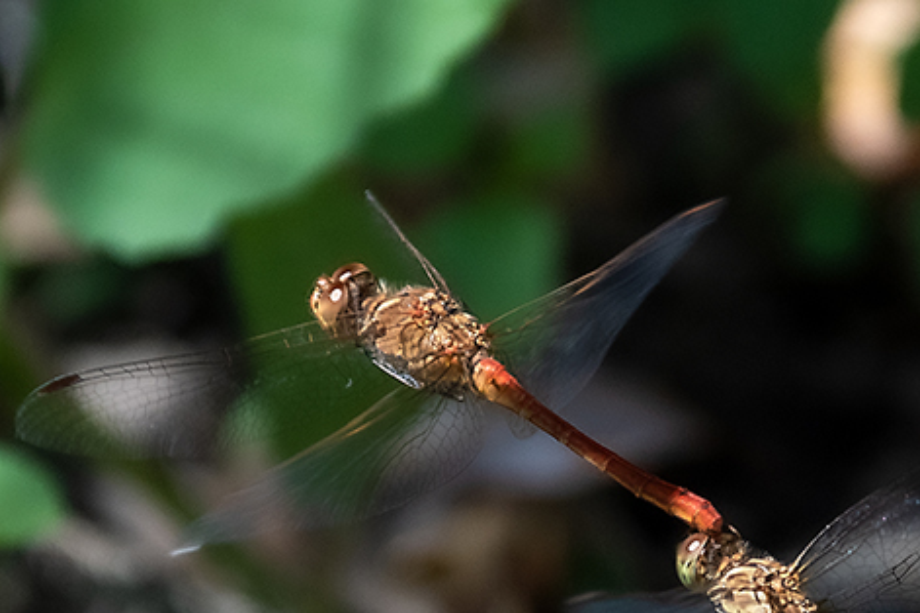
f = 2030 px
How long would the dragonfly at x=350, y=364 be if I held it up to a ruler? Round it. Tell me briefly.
6 centimetres end to end.

